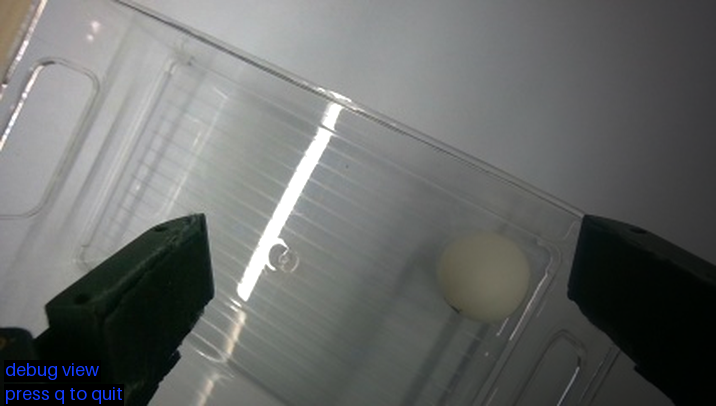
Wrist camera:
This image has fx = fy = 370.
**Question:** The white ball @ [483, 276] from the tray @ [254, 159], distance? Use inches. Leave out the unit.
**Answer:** 5.7

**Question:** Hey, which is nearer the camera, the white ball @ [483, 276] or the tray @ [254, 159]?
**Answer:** white ball

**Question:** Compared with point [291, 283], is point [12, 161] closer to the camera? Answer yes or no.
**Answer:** No.

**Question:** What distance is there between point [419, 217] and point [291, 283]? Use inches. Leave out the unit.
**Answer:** 3.3

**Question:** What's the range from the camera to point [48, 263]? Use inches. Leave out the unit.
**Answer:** 9.9

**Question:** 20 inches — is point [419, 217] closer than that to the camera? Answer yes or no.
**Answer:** Yes.

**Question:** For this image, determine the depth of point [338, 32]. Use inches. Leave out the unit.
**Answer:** 8.4

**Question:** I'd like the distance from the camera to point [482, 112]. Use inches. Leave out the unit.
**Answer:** 7.7

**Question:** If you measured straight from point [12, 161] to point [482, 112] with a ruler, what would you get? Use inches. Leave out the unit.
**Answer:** 12.5

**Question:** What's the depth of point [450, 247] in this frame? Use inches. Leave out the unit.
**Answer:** 7.4

